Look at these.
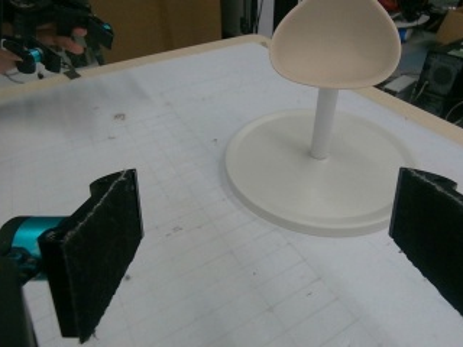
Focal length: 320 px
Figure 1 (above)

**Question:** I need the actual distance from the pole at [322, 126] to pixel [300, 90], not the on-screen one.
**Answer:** roughly 19.9 cm

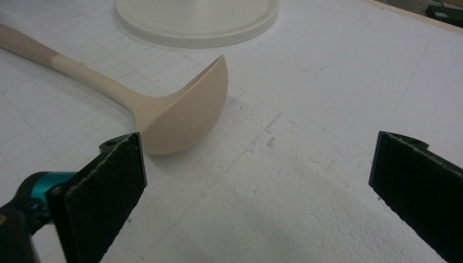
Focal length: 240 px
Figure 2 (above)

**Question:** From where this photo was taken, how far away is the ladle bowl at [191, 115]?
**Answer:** roughly 14.2 cm

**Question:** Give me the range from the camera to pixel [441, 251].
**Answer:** roughly 6.6 cm

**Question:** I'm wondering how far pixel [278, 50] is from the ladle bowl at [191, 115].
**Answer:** roughly 15.4 cm

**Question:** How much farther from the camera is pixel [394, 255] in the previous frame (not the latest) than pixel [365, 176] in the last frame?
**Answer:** 9.6 cm

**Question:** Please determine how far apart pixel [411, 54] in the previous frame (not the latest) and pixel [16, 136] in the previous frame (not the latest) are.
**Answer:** roughly 263.1 cm

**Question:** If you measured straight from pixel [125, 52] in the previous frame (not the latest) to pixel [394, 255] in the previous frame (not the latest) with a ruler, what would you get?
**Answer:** roughly 187.9 cm

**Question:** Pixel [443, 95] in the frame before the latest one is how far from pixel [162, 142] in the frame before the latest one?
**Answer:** roughly 151.4 cm

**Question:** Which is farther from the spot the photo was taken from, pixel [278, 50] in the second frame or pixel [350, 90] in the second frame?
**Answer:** pixel [278, 50] in the second frame

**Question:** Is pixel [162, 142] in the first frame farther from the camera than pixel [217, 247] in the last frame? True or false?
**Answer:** true

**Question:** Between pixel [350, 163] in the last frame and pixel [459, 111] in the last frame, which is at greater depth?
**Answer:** pixel [459, 111] in the last frame

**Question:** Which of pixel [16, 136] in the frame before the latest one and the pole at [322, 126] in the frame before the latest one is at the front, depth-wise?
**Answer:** the pole at [322, 126] in the frame before the latest one

